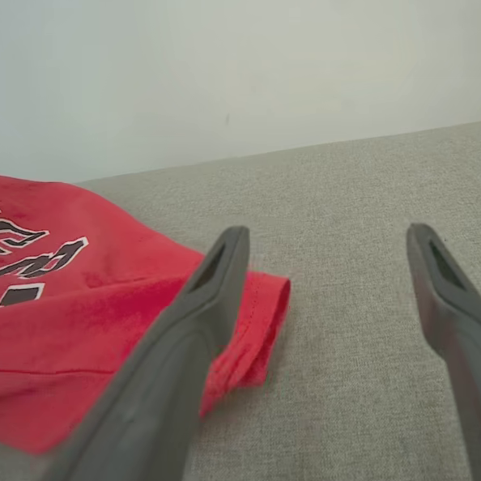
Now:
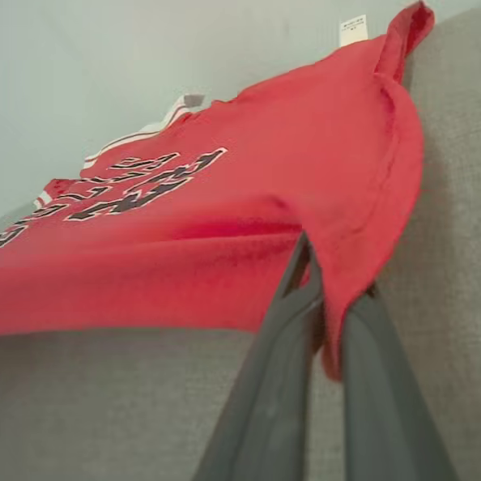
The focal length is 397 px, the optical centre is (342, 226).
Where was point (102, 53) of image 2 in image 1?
[71, 71]
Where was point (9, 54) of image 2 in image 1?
out of view
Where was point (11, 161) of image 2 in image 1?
out of view
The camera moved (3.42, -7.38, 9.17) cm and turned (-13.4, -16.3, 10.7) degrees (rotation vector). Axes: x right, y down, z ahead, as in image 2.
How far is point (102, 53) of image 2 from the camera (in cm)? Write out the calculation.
In image 1: (71, 71)
Lens distortion: too large to triangulate
Depth ~ 48.6 cm
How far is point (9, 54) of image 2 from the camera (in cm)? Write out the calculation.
In image 1: out of view, so can't triangulate
Depth ~ 49.5 cm
